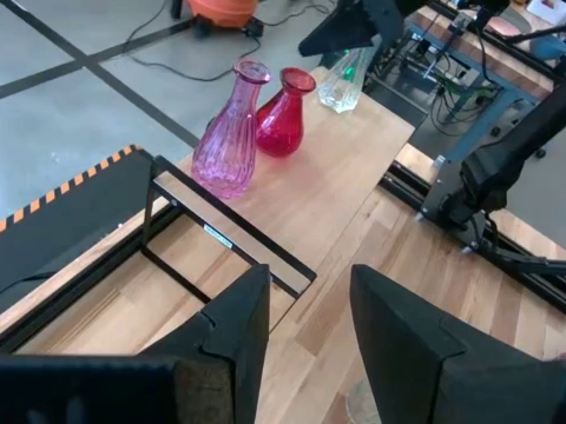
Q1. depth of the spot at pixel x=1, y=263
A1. 1.23 metres

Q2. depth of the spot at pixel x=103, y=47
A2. 2.09 metres

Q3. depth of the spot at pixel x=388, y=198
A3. 0.75 metres

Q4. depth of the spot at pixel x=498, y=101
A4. 1.52 metres

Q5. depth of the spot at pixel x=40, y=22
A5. 2.05 metres

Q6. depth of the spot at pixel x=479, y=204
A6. 0.67 metres

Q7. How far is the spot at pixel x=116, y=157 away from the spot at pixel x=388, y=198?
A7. 1.29 metres

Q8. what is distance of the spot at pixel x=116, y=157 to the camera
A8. 1.63 metres

